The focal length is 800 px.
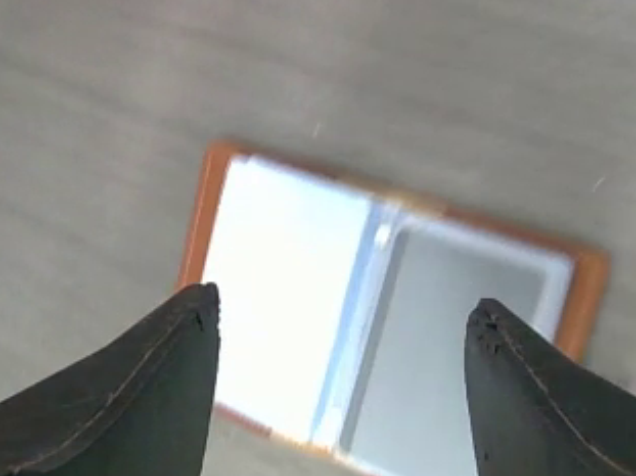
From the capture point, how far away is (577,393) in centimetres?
9.5

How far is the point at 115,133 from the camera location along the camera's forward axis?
351mm

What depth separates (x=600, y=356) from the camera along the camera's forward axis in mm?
259

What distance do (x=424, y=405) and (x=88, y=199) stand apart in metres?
0.18

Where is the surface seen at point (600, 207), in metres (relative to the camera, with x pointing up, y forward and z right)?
(0.010, 0.259, 0.093)

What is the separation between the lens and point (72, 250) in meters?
0.36

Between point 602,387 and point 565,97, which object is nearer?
point 602,387

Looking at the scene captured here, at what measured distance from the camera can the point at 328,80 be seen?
304mm

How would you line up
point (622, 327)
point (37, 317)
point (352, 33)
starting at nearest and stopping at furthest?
1. point (622, 327)
2. point (352, 33)
3. point (37, 317)

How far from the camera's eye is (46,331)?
370mm

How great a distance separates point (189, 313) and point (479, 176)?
169 mm

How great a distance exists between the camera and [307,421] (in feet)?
0.98

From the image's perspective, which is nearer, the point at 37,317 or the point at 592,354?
the point at 592,354

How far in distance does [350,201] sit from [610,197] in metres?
0.09

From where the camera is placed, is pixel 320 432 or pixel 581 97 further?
pixel 320 432

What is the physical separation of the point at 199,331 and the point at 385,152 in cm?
17.4

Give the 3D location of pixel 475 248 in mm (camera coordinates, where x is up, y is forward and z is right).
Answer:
(-3, 269, 53)

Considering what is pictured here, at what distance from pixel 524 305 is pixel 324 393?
0.08 m

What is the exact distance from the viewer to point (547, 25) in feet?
0.87

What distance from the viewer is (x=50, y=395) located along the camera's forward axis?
96 mm

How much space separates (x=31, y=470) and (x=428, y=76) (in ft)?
0.79

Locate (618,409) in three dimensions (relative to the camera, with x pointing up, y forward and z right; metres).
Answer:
(-0.020, 0.090, 0.034)

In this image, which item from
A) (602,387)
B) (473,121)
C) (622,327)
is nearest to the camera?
(602,387)
